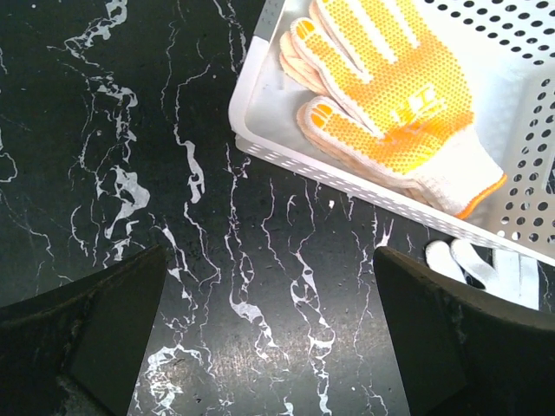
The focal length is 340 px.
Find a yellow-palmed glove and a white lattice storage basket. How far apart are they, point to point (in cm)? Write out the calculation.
Yellow-palmed glove: at (397, 123), depth: about 29.3 cm
White lattice storage basket: at (501, 39), depth: about 32.5 cm
Offset in the image plane: about 14.5 cm
Depth offset = 32.5 - 29.3 = 3.2 cm
Straight-line distance = sqrt(offset in the image plane^2 + depth offset^2) = sqrt(14.5^2 + 3.2^2) = 14.8 cm
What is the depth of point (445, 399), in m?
0.088
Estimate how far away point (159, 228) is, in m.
0.282
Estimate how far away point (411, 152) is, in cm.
27.8
